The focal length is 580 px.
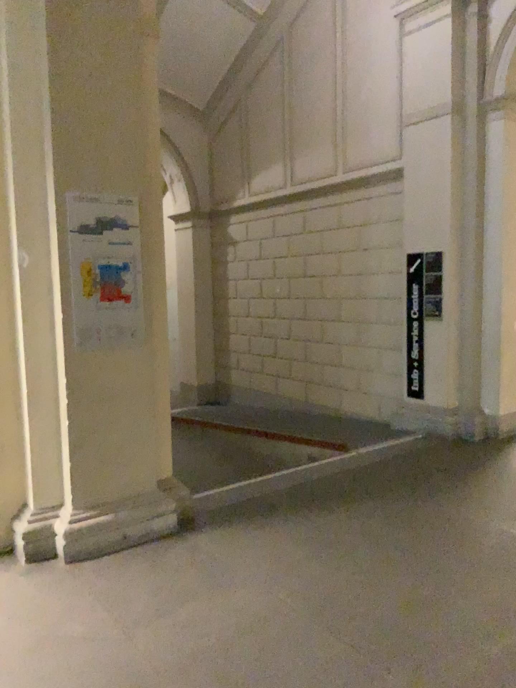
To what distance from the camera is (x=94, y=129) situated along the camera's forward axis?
3289 mm

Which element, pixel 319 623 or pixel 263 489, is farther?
pixel 263 489

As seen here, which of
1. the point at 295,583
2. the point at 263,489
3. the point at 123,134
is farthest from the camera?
the point at 263,489

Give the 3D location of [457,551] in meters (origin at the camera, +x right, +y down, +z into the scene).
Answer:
(1.13, 1.19, 3.30)

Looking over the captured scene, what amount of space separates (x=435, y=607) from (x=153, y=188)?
9.06 feet

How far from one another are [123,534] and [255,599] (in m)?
1.00

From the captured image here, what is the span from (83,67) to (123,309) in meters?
1.36

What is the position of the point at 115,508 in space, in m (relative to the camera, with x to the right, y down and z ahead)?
(-0.86, 0.99, 3.47)

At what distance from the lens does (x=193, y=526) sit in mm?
3688

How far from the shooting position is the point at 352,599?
2.82m

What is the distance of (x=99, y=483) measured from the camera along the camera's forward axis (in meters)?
3.45

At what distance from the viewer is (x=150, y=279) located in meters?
3.54

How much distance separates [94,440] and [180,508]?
0.71m

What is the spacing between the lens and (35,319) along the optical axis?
331cm

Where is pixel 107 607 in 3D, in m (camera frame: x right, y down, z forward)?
(-0.73, 1.28, 2.80)

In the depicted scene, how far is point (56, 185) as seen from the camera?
3182 mm

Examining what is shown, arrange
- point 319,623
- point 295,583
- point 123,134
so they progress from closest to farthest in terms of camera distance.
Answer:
point 319,623 → point 295,583 → point 123,134

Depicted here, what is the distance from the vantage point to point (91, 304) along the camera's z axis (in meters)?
3.34

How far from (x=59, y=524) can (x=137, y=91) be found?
2558mm

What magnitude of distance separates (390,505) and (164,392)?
5.65 ft

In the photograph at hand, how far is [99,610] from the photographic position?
2.78m

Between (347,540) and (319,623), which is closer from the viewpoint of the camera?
(319,623)
